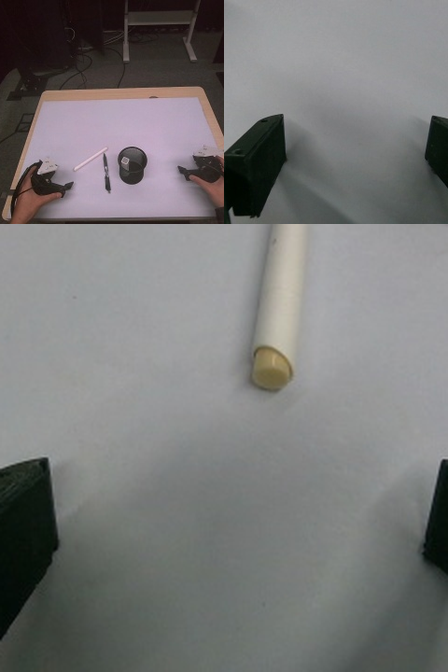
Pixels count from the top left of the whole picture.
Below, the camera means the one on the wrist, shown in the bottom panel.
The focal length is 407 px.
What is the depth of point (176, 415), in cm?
11.7
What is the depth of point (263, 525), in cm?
10.4
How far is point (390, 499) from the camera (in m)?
0.107
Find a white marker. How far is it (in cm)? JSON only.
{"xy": [281, 303], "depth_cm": 12.4}
